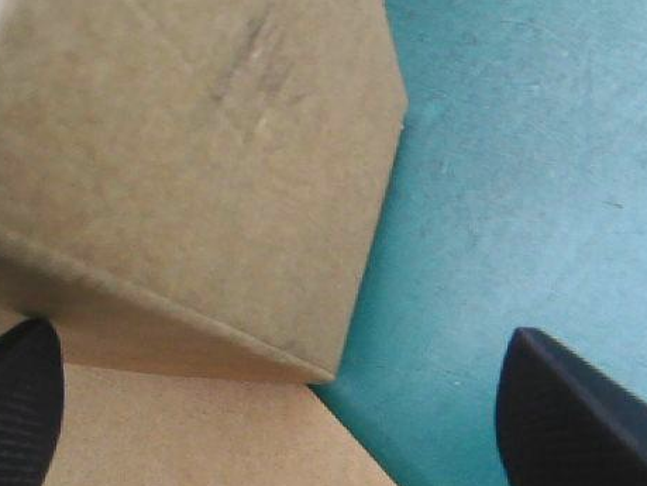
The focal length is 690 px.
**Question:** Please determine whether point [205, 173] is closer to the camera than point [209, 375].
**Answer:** Yes

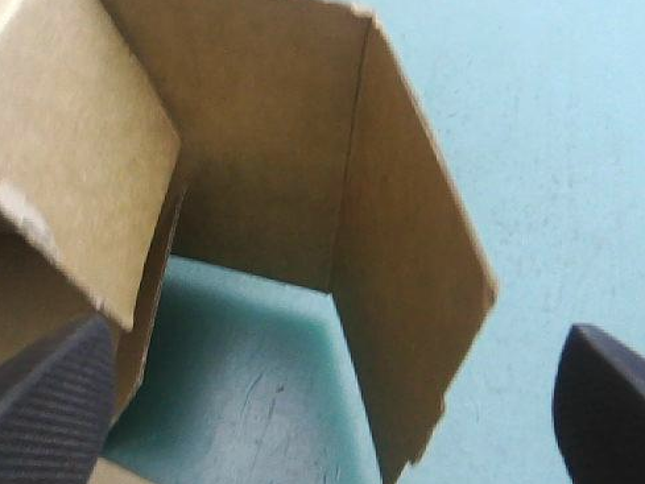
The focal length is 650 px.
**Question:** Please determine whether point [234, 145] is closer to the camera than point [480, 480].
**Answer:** Yes

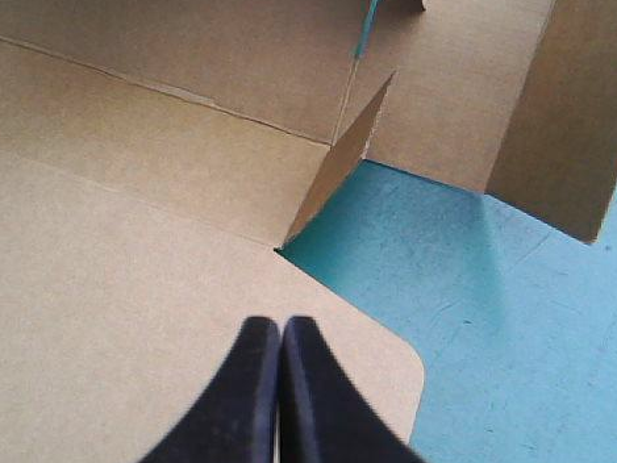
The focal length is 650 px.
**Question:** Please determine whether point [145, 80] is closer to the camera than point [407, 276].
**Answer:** No

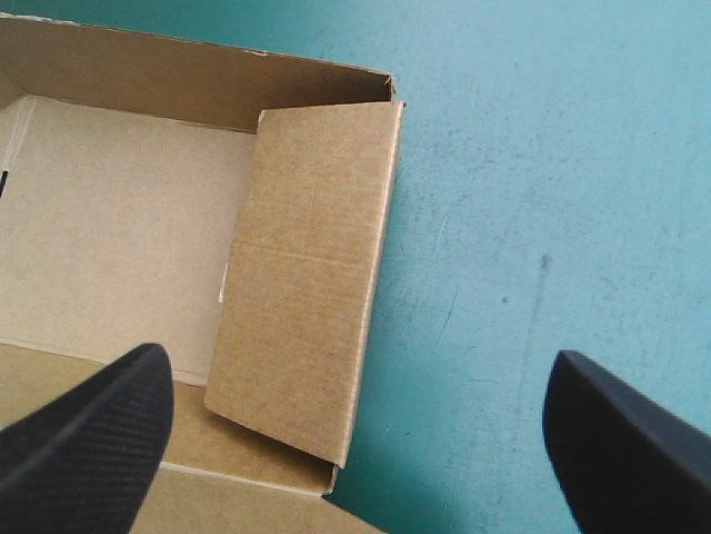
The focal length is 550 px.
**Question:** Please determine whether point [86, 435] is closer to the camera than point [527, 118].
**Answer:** Yes

